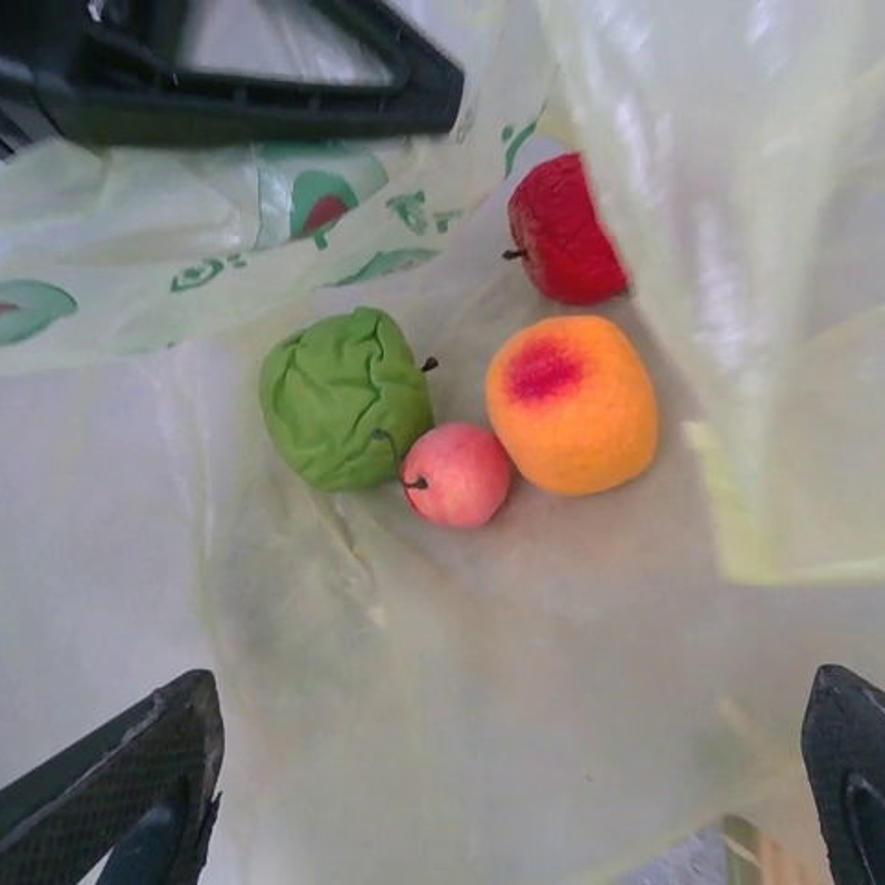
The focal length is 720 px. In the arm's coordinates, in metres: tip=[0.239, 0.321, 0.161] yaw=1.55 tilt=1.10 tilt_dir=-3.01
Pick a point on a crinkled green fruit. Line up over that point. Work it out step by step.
Crinkled green fruit: at (342, 378)
Spot straight below the gripper: (664, 847)
Error right in the image ≈ -0.091 m
Error up in the image ≈ 0.150 m
Image right, in the arm's axes = (cos(yaw), sin(yaw)) = (cos(1.55), sin(1.55)) = (0.021, 1.000)
Image up, in the arm's axes = (-sin(yaw), cos(yaw)) = (-1.000, 0.021)
Move = error right × image right + error up × image up = -0.091 × (0.021, 1.000) + 0.150 × (-1.000, 0.021) = (-0.152, -0.088) m
New position = tip + move = (0.239, 0.321) + (-0.152, -0.088) = (0.087, 0.233) m
Distance to move = √((-0.152)² + (-0.088)²) = 0.176 m
Lined up already (within 0.02 m)? 0.176 ≥ 0.02, so no
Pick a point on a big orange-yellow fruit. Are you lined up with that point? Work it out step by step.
Big orange-yellow fruit: at (568, 388)
Spot straight below the gripper: (664, 847)
Error right in the image ≈ -0.009 m
Error up in the image ≈ 0.133 m
Image right, in the arm's axes = (cos(yaw), sin(yaw)) = (cos(1.55), sin(1.55)) = (0.021, 1.000)
Image up, in the arm's axes = (-sin(yaw), cos(yaw)) = (-1.000, 0.021)
Move = error right × image right + error up × image up = -0.009 × (0.021, 1.000) + 0.133 × (-1.000, 0.021) = (-0.133, -0.006) m
New position = tip + move = (0.239, 0.321) + (-0.133, -0.006) = (0.106, 0.315) m
Distance to move = √((-0.133)² + (-0.006)²) = 0.133 m
Lined up (within 0.02 m)? 0.133 ≥ 0.02, so no
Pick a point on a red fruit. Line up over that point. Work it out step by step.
Red fruit: at (568, 257)
Spot straight below the gripper: (664, 847)
Error right in the image ≈ -0.008 m
Error up in the image ≈ 0.221 m
Image right, in the arm's axes = (cos(yaw), sin(yaw)) = (cos(1.55), sin(1.55)) = (0.021, 1.000)
Image up, in the arm's axes = (-sin(yaw), cos(yaw)) = (-1.000, 0.021)
Move = error right × image right + error up × image up = -0.008 × (0.021, 1.000) + 0.221 × (-1.000, 0.021) = (-0.221, -0.003) m
New position = tip + move = (0.239, 0.321) + (-0.221, -0.003) = (0.018, 0.318) m
Distance to move = √((-0.221)² + (-0.003)²) = 0.221 m
Lined up already (within 0.02 m)? 0.221 ≥ 0.02, so no
